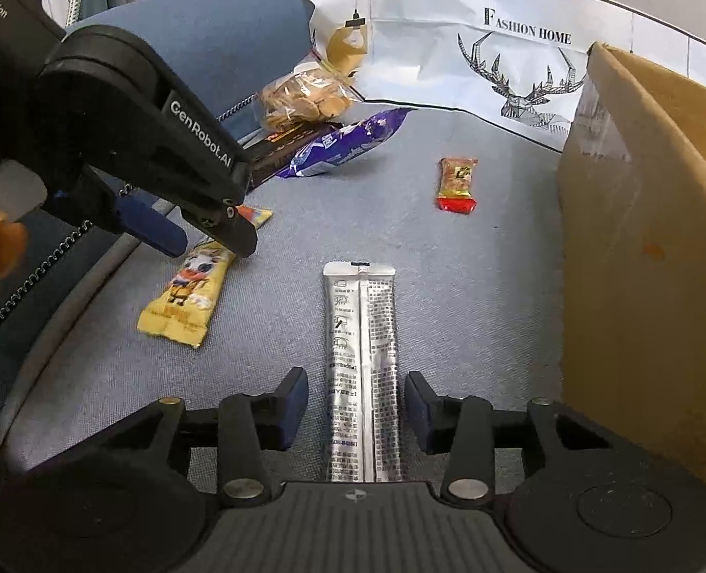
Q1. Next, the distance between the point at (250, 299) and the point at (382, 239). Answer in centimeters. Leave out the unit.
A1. 9

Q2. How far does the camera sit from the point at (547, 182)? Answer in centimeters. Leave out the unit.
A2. 29

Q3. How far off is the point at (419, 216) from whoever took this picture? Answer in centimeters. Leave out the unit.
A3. 26

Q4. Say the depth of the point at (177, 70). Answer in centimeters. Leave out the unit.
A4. 25

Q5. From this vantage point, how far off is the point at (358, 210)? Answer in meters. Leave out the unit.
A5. 0.27

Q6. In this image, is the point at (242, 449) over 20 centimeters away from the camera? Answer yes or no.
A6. No.

